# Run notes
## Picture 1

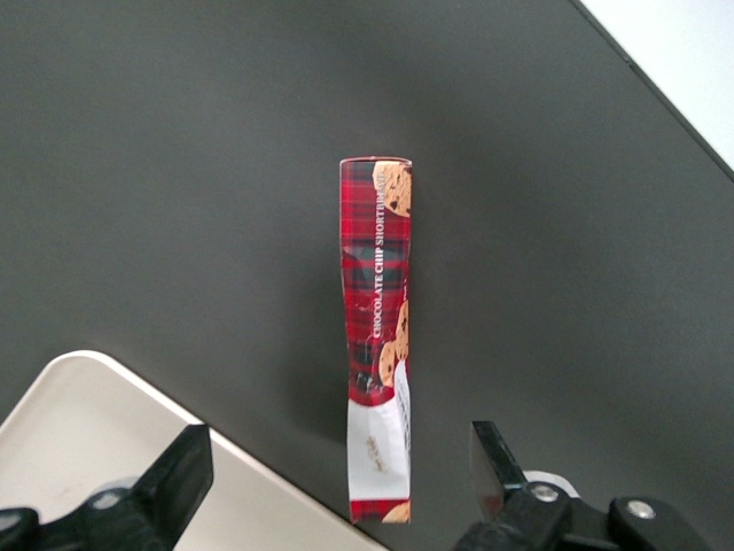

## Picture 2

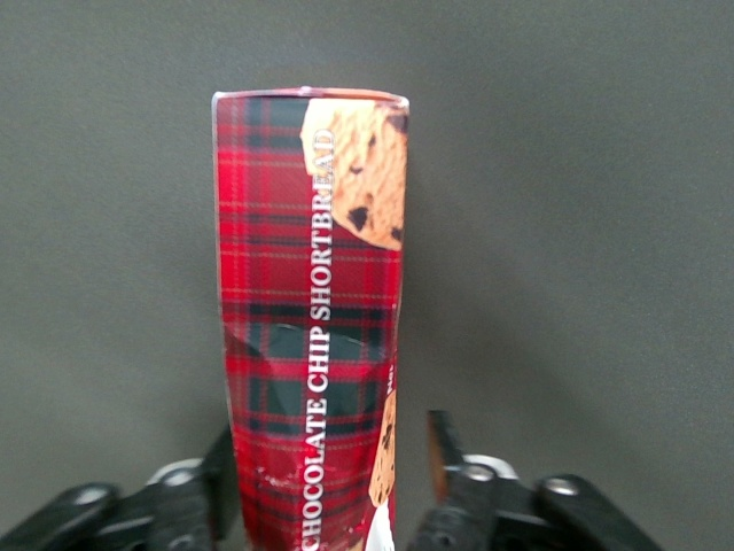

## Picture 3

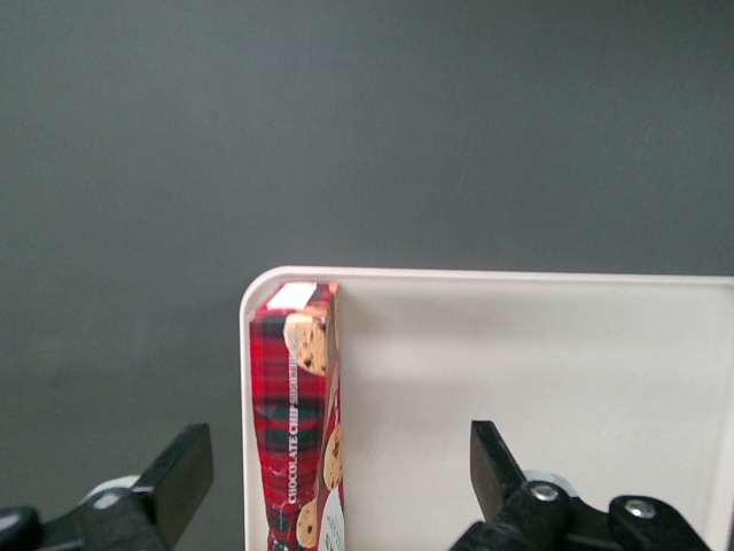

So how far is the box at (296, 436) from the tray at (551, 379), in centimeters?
19.4
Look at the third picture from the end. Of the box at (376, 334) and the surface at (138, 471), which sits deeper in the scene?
surface at (138, 471)
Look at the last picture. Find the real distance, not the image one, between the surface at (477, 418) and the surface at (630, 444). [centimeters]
11.7
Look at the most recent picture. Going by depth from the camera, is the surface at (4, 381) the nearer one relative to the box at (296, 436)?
no
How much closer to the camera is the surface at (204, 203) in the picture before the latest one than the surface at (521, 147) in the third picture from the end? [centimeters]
15.8
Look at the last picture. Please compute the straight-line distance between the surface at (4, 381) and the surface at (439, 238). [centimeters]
30.3
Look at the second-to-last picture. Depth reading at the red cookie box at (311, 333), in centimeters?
9.8
